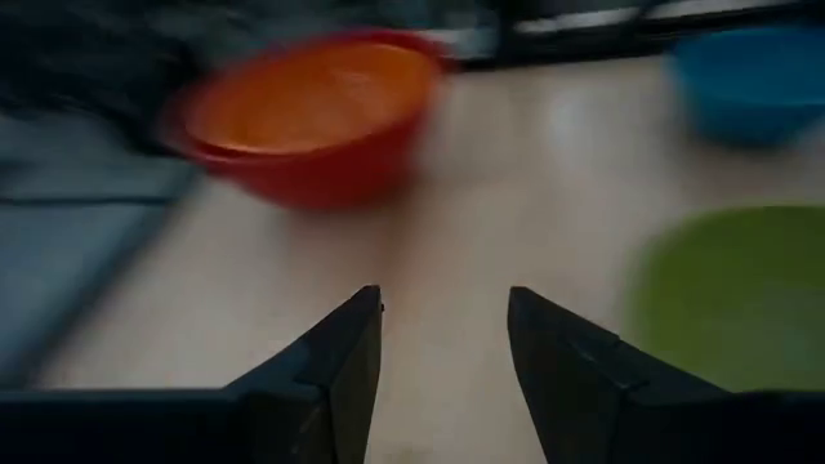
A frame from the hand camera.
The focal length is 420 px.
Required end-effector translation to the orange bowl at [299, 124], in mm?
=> left by 137 millimetres, up by 16 millimetres and forward by 366 millimetres
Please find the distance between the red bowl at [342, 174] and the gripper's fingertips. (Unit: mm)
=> 254 millimetres
